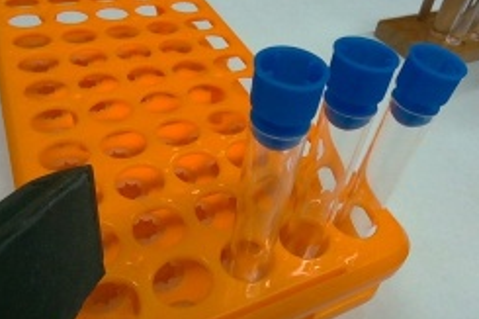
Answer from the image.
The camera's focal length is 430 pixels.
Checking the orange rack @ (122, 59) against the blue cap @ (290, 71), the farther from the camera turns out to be the orange rack.
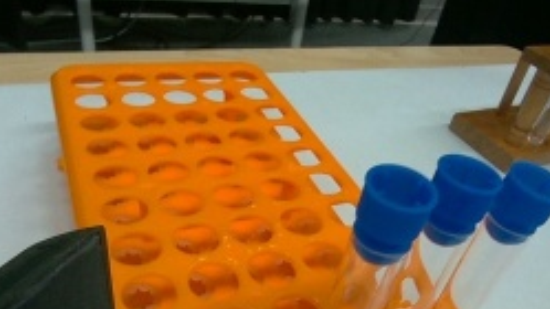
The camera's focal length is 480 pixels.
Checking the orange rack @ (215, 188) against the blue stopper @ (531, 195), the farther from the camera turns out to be the orange rack.
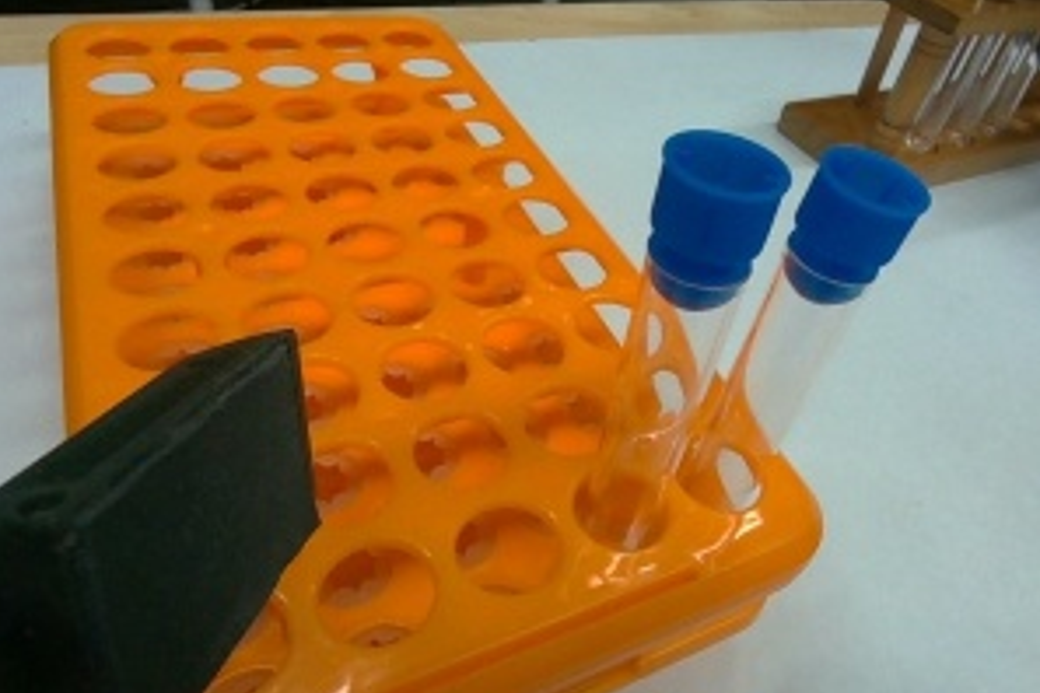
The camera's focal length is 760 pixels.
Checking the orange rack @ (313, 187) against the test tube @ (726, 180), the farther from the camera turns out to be the orange rack.
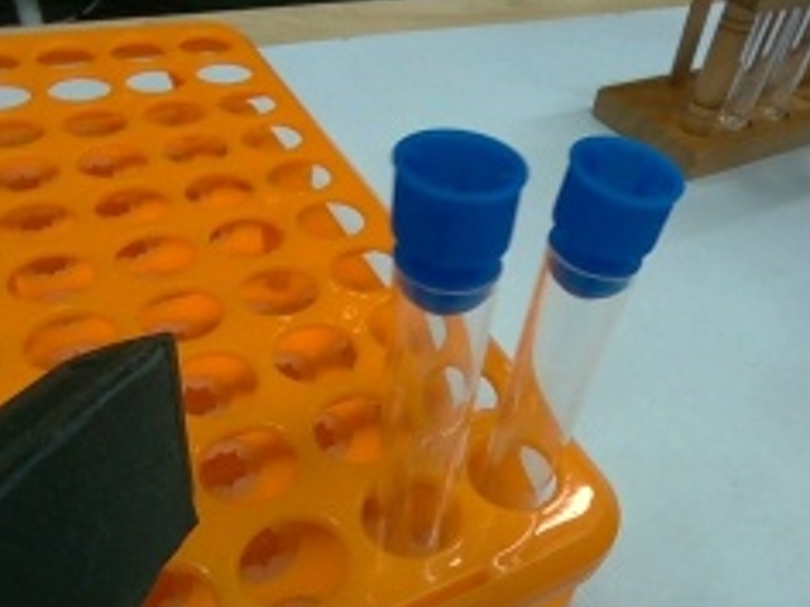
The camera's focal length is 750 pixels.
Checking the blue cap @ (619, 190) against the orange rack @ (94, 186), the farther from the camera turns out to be the orange rack.
